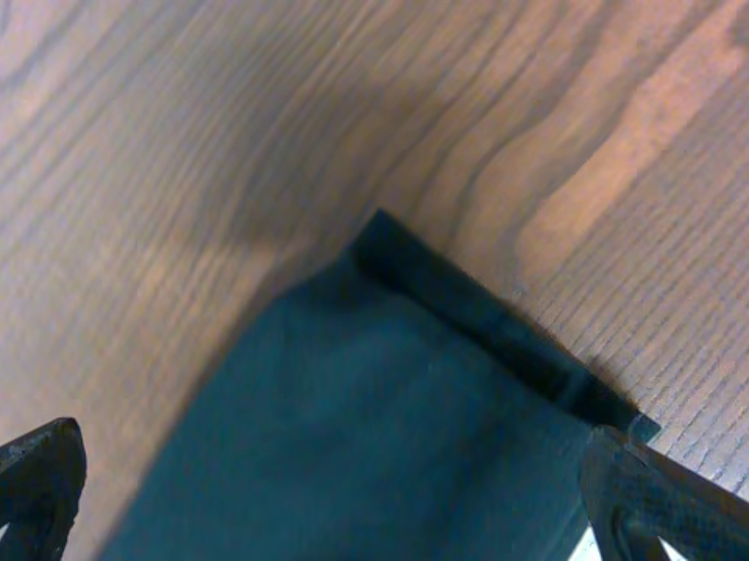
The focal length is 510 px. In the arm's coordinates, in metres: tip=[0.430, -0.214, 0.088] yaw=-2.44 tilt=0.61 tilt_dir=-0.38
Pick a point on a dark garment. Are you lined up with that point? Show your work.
Dark garment: at (384, 430)
Spot straight below the gripper: (415, 400)
Offset right in the image ≈ -0.011 m
Offset up in the image ≈ -0.012 m
Image right, in the arm's axes = (cos(yaw), sin(yaw)) = (cos(-2.44), sin(-2.44)) = (-0.764, -0.645)
Image up, in the arm's axes = (-sin(yaw), cos(yaw)) = (0.645, -0.764)
Move = offset right × image right + offset up × image up = -0.011 × (-0.764, -0.645) + (-0.012) × (0.645, -0.764) = (0.001, 0.016) m
New position = tip + move = (0.430, -0.214) + (0.001, 0.016) = (0.431, -0.198) m
Distance to move = √(0.001² + 0.016²) = 0.016 m
Lined up (within 0.02 m)? 0.016 < 0.02, so yes
